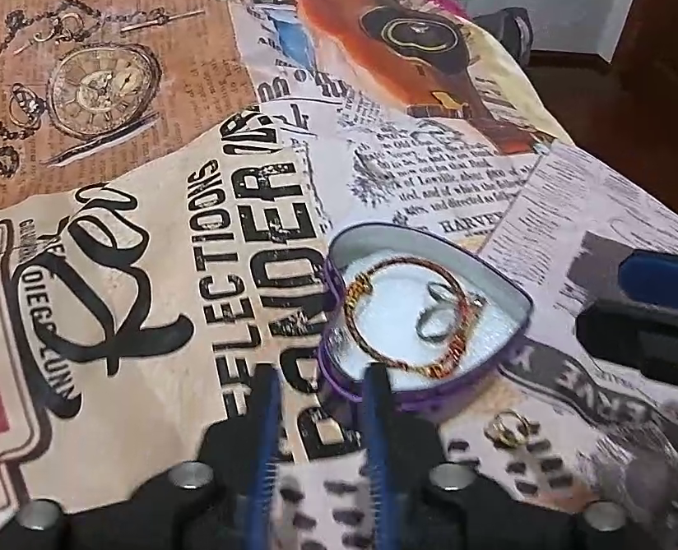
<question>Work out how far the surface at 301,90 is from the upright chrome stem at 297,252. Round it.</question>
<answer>No upright chrome stem in view, so I can't say.</answer>
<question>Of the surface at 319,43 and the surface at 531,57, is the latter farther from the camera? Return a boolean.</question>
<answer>True</answer>
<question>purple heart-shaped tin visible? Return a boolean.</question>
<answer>True</answer>
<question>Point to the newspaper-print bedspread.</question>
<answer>159,232</answer>
